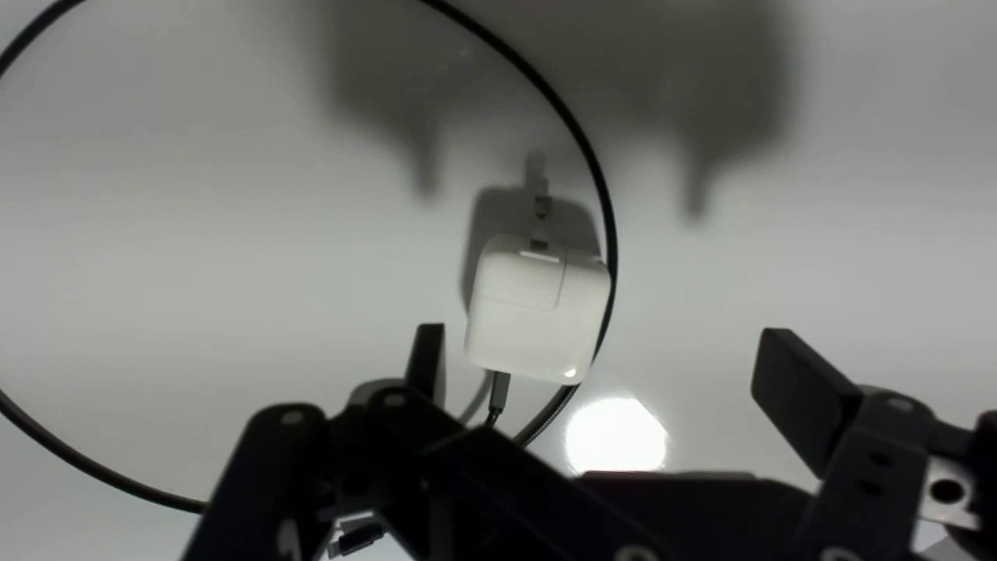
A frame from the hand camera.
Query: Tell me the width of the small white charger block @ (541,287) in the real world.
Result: About 0.05 m across.
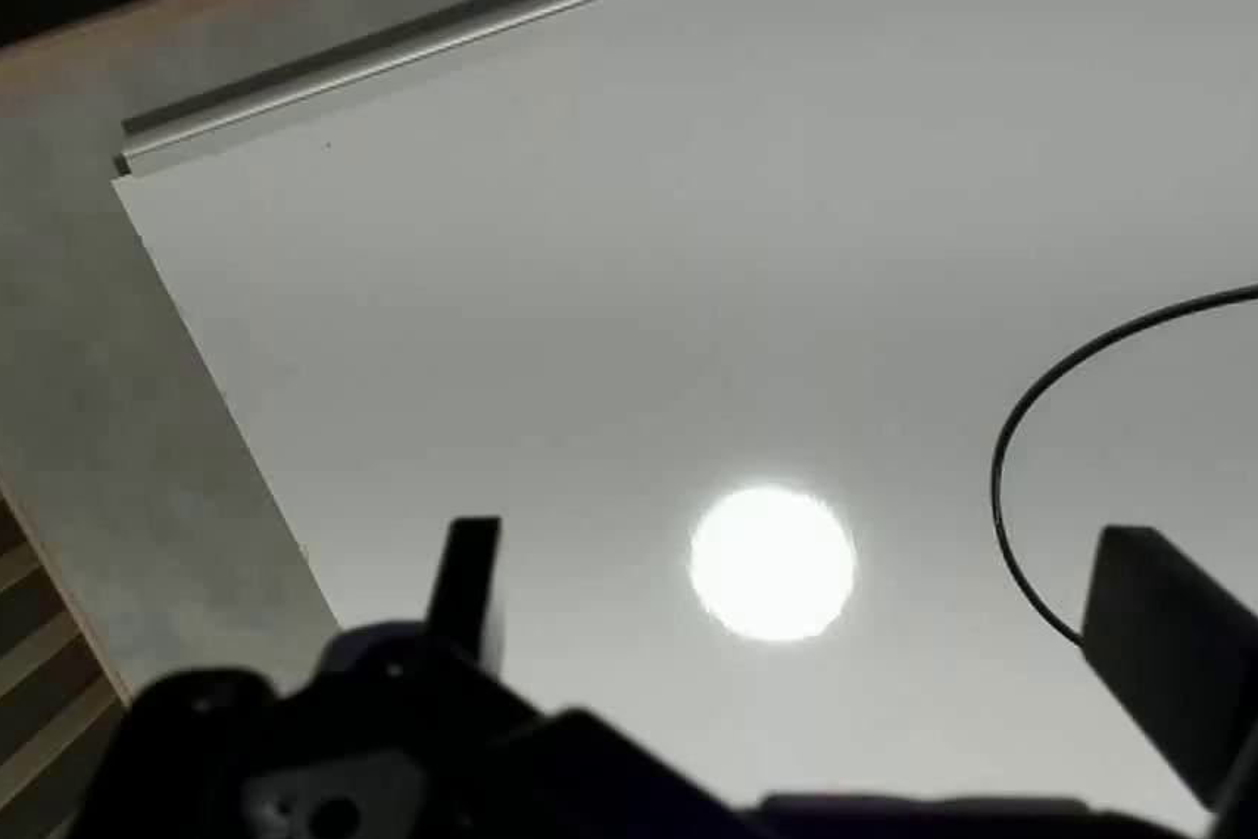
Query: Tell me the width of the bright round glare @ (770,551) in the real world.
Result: About 0.09 m across.
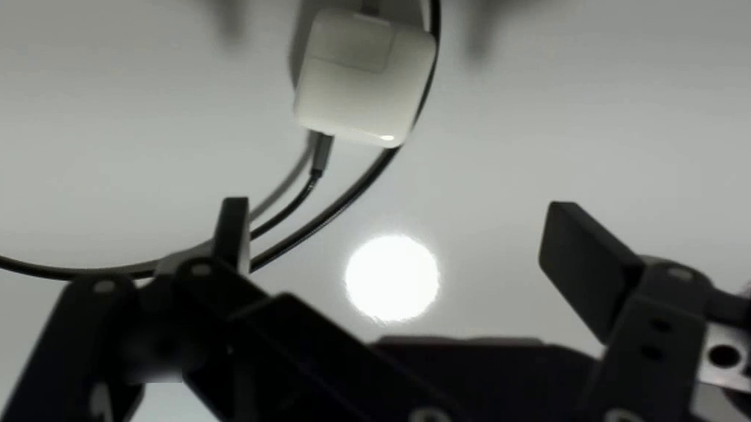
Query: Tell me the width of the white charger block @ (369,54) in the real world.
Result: About 0.05 m across.
